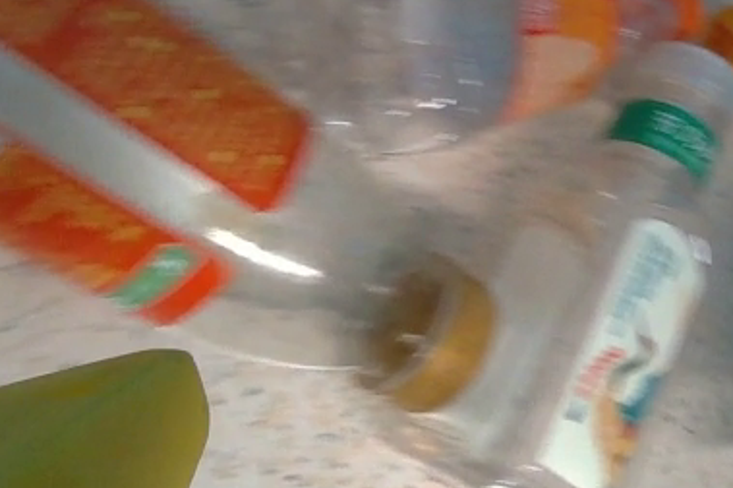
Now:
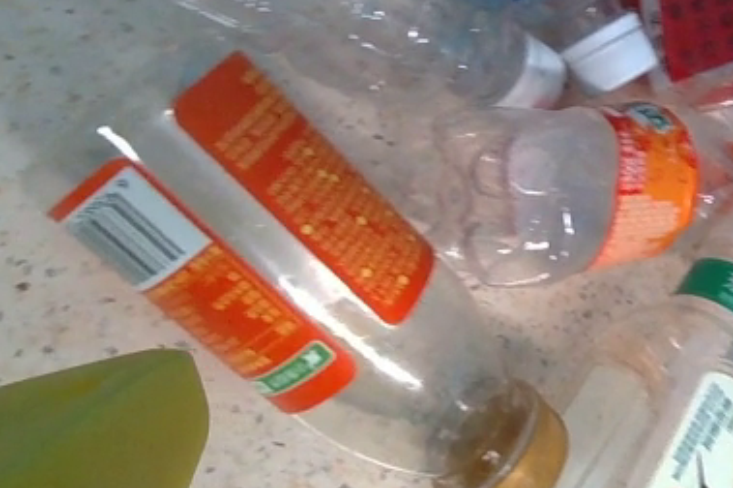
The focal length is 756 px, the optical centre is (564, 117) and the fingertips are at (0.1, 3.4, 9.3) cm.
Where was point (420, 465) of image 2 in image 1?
[331, 359]
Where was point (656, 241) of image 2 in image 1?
[575, 85]
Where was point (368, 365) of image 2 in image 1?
[245, 262]
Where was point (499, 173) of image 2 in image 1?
[384, 24]
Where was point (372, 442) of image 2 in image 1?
[272, 342]
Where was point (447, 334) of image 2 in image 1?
[341, 214]
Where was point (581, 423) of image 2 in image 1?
[512, 288]
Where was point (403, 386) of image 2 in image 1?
[296, 279]
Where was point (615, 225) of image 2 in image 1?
[527, 71]
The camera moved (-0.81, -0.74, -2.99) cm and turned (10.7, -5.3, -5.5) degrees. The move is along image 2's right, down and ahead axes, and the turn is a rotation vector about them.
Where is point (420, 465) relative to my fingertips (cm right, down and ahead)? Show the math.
Same point in image 1: (331, 359)
Lens distortion: small
Corrected for the turn = (331, 359) rotated by (-10.7, 5.3, 5.5) degrees = (361, 495)
Shift in x = 361 - 420 = -59 px
Pixels from centre = 361 - 564 = -203 px
Depth = (focal length * move right - pixels from centre * move ahead) / shift = (756 * (-0.81) - (-203) * (-2.99)) / (-59) = (-612.36 - 606.97) / (-59) = -1219.33 / (-59) = 20.7 cm
Right of the camera = (x - centre x) * depth / focal length = (420 - 564) * 20.7 / 756 = -3.9 cm
Down from the camera = (y - centre y) * depth / focal length = (465 - 117) * 20.7 / 756 = 9.5 cm
Offset = (right, down, depth) - fingertips = (-3.9, 9.5, 20.7) - (0.1, 3.4, 9.3) = (-4.0, 6.1, 11.4) cm
Would the fingertips close on that exact spot? no
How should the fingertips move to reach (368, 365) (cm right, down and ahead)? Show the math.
Same point in image 1: (245, 262)
Lens distortion: small
Corrected for the turn = (245, 262) rotated by (-10.7, 5.3, 5.5) degrees = (292, 378)
Shift in x = 292 - 368 = -76 px
Pixels from centre = 292 - 564 = -272 px
Depth = (focal length * move right - pixels from centre * move ahead) / shift = (756 * (-0.81) - (-272) * (-2.99)) / (-76) = (-612.36 - 813.28) / (-76) = -1425.64 / (-76) = 18.8 cm
Right of the camera = (x - centre x) * depth / focal length = (368 - 564) * 18.8 / 756 = -4.9 cm
Down from the camera = (y - centre y) * depth / focal length = (365 - 117) * 18.8 / 756 = 6.2 cm
Offset = (right, down, depth) - fingertips = (-4.9, 6.2, 18.8) - (0.1, 3.4, 9.3) = (-5.0, 2.8, 9.5) cm
Would the fingertips close on that exact spot? no
